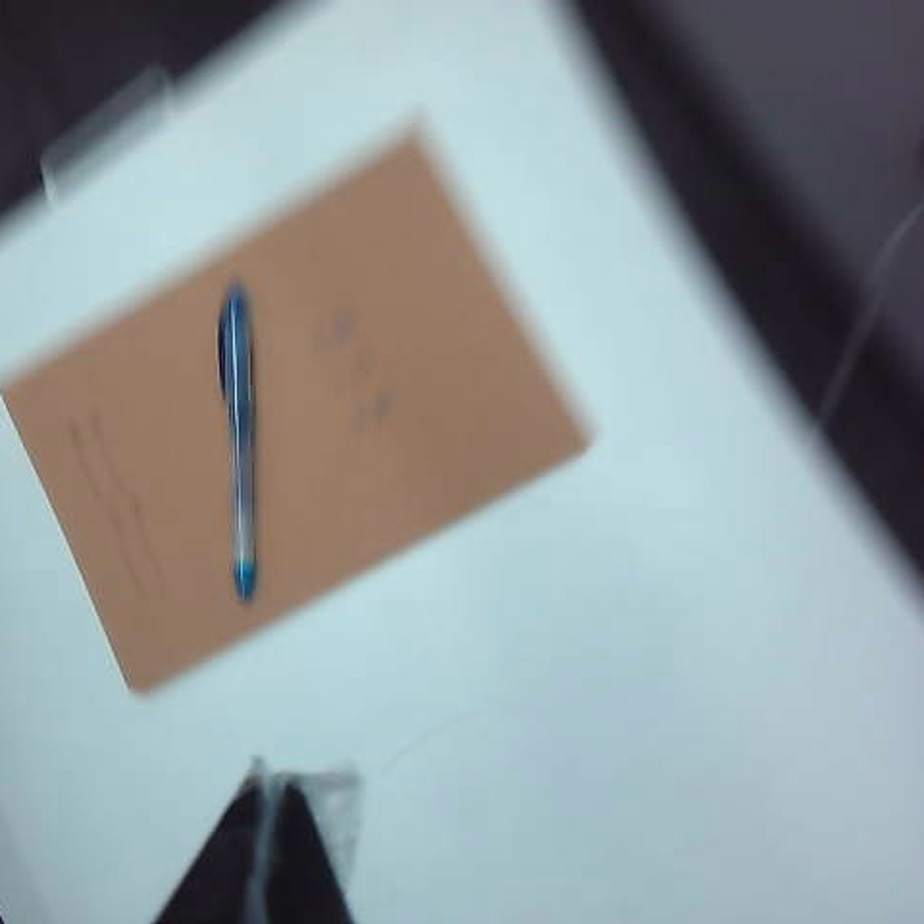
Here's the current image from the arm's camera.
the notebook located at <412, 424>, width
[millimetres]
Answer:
175 millimetres, roughly.
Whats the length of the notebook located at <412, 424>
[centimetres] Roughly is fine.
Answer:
Looks like 25 centimetres.
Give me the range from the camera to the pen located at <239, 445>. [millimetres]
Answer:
428 millimetres, roughly.
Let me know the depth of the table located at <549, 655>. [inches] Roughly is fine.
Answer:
The camera is 16 inches from the table located at <549, 655>.
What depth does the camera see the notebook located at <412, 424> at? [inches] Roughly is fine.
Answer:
I'd estimate 17 inches.
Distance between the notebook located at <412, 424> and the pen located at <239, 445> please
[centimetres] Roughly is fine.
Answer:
approx 9 centimetres
